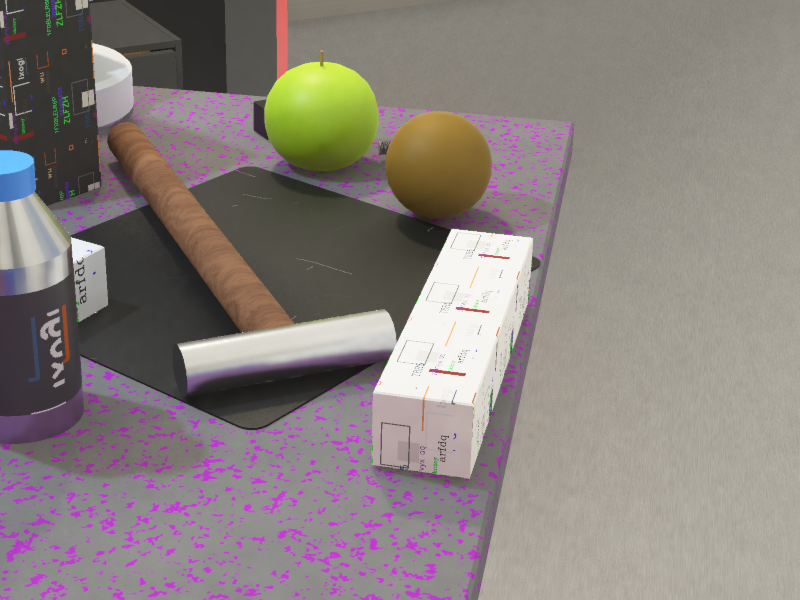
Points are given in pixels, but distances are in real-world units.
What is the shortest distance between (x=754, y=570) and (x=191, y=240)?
129.1 centimetres

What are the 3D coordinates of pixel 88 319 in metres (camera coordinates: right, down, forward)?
(-0.168, 0.011, 0.828)

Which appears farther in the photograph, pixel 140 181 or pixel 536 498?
pixel 536 498

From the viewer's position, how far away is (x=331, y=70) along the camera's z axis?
100.8 cm

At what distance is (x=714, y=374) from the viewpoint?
243.5cm

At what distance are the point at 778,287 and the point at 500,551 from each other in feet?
3.23

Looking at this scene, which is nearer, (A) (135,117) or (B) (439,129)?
(B) (439,129)

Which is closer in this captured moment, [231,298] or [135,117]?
[231,298]

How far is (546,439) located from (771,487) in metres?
0.33

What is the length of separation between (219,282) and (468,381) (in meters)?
0.19

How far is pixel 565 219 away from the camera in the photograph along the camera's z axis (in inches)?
117.50

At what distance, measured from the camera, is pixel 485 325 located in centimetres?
74.7

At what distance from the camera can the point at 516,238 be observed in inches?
33.17

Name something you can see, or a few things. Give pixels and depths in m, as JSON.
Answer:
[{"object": "ball", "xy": [438, 165], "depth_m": 0.922}, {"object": "hammer", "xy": [241, 295], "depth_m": 0.806}]

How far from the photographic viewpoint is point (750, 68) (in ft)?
12.79

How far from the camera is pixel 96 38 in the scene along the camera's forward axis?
2074 millimetres

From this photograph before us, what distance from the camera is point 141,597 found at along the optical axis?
2.013 ft

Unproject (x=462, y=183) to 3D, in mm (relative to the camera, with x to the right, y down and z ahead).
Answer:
(38, -71, 929)
